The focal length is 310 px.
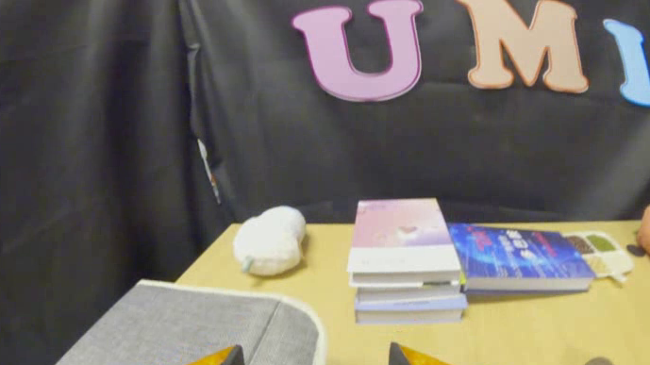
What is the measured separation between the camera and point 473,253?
458 millimetres

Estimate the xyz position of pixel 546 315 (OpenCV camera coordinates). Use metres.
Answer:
(0.358, 0.224, 0.355)

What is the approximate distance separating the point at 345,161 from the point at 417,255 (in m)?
0.45

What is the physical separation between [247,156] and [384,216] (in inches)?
18.14

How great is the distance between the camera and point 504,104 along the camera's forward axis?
64.9 centimetres

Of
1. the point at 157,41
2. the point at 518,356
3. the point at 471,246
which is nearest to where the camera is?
the point at 518,356

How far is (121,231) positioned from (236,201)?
40.7 cm

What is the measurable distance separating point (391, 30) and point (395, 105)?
0.724 ft

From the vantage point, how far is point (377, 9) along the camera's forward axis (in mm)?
634

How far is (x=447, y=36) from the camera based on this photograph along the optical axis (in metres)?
0.62

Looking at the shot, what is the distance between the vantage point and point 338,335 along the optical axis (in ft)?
1.33

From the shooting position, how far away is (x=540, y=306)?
1.245 ft

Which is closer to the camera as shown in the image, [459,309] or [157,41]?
[459,309]

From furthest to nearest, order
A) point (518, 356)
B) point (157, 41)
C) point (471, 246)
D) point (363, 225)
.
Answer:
point (157, 41) → point (363, 225) → point (471, 246) → point (518, 356)

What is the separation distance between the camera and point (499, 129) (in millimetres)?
678

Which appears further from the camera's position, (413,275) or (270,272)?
(270,272)

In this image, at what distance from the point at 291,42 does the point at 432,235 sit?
626 mm

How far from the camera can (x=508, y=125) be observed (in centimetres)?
66.5

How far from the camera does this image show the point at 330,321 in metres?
0.44

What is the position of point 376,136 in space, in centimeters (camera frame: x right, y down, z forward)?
(13.2, -13.9, 78.3)

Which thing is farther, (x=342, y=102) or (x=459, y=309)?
(x=342, y=102)

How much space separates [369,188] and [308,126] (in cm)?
25.1

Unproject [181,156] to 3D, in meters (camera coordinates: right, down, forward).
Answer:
(-0.362, -0.089, 0.730)
